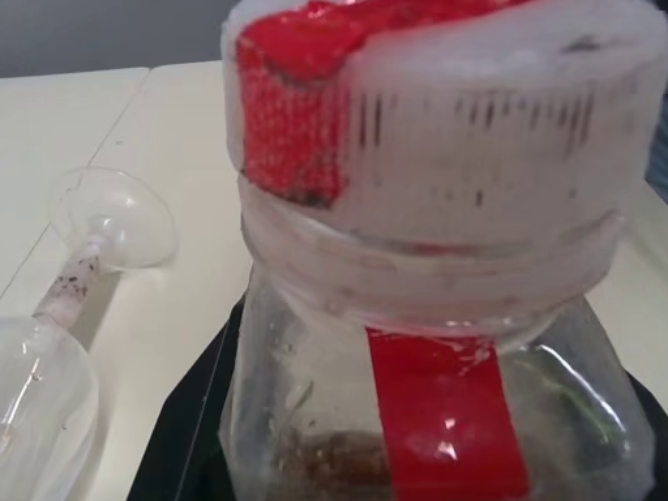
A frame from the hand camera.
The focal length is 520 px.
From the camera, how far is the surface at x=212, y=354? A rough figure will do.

~0.07 meters

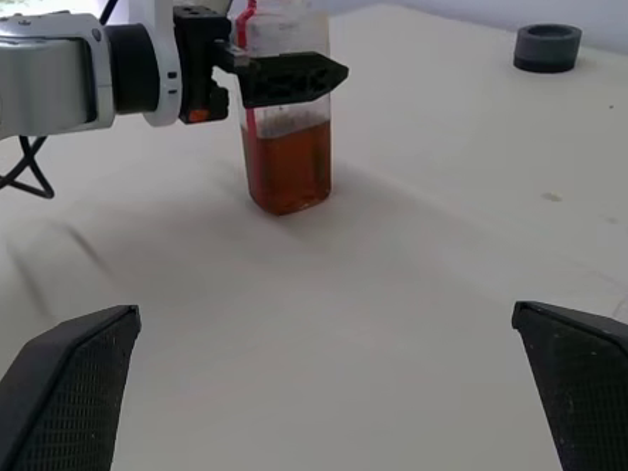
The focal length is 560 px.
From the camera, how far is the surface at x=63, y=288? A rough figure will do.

~0.33 meters

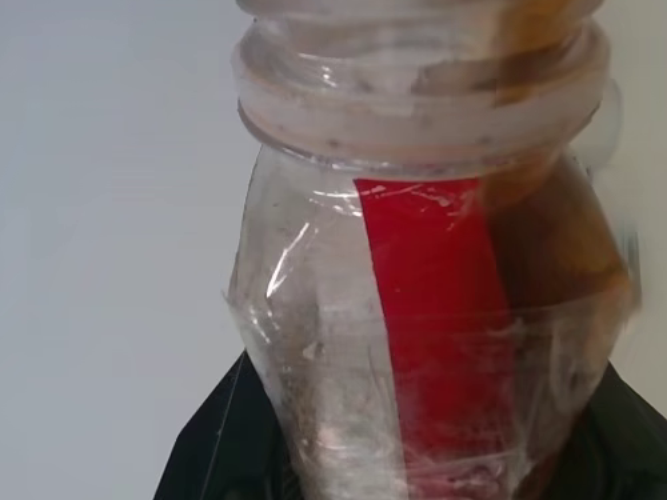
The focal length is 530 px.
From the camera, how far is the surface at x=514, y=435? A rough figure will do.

~0.06 meters

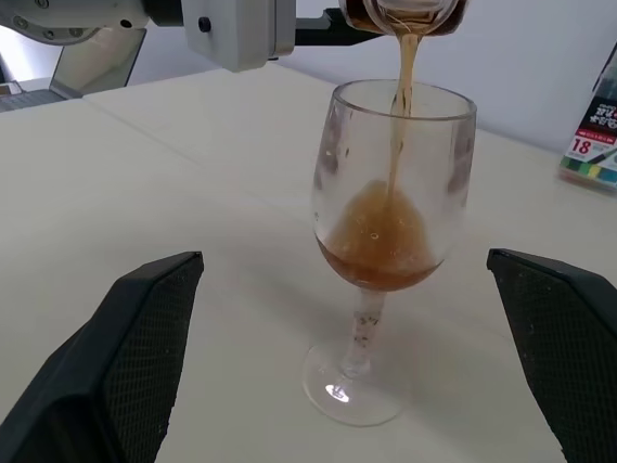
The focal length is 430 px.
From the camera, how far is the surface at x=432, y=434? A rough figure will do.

~0.23 meters

